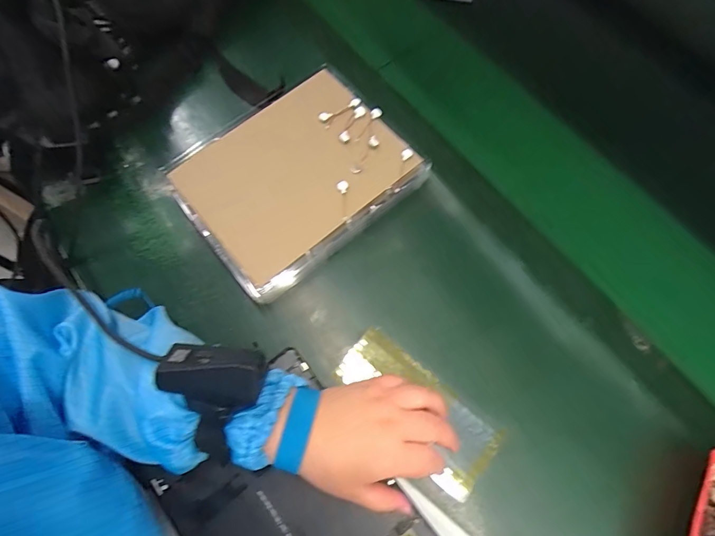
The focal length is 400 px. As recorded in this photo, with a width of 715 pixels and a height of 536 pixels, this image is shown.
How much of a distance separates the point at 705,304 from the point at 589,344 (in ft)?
0.480

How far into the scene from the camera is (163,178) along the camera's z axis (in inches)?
16.36

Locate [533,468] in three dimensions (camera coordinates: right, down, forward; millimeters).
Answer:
(146, 167, 329)

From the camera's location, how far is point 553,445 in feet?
1.094

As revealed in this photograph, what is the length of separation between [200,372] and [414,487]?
0.649ft

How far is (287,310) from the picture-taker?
382 mm

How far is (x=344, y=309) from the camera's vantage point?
0.386 meters

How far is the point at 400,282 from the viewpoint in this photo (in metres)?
0.394

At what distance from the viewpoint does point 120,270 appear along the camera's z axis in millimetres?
405

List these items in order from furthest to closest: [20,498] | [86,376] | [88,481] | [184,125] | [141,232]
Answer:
[184,125]
[141,232]
[86,376]
[88,481]
[20,498]

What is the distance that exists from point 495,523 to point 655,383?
7.21 inches

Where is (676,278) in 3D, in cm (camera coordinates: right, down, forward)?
(32.9, 1.1, 40.9)

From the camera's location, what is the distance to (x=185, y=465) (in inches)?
11.50

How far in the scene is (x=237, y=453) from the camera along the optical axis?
0.917 ft

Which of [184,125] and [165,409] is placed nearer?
[165,409]

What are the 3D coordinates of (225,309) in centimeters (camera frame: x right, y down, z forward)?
(-12.6, 4.0, 37.9)

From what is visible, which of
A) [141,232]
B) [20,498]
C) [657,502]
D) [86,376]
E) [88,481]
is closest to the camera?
[20,498]

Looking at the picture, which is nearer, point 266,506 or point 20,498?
point 20,498

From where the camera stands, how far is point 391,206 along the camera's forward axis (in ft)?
1.305

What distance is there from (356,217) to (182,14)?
28.5 centimetres

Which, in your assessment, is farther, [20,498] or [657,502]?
[657,502]

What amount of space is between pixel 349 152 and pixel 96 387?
28.8cm

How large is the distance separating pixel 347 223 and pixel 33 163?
0.329 m
